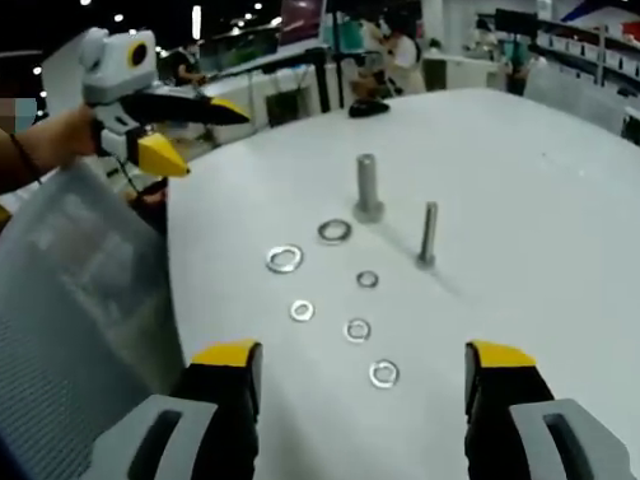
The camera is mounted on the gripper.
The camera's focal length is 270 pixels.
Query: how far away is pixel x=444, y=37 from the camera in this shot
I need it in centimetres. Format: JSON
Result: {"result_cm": 292.9}
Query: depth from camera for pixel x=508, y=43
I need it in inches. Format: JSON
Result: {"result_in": 70.5}
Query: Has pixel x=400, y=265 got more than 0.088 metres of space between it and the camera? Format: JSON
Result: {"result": true}
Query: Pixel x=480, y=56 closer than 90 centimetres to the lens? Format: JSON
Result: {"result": false}
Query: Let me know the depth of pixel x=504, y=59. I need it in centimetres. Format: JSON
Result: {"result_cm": 195.6}
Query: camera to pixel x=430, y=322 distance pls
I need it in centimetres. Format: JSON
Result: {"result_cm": 17.1}
